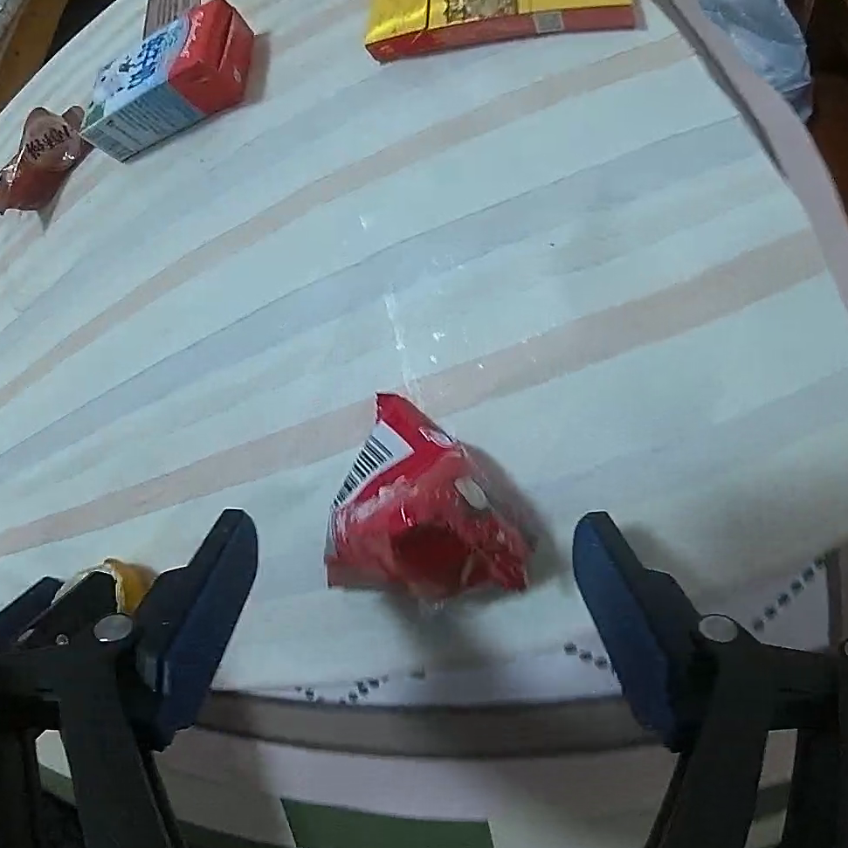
[request] Measuring horizontal pixel position from the image's left edge, is the red wrapper at (x=420, y=524) farther from that edge than the brown wrapper at (x=51, y=146)?
[reply] yes
[request] If the camera focused exactly on the red wrapper at (x=420, y=524), would the brown wrapper at (x=51, y=146) be blurred because it lies in front of the focus or behind the focus?
[reply] behind the focus
[request] Would a stick that only spans the distance from the camera to the brown wrapper at (x=51, y=146) be long enough to touch the red wrapper at (x=420, y=524) from the camera?
[reply] yes
[request] Would rotating the camera to the right push the brown wrapper at (x=51, y=146) further from the centre of view?
[reply] yes
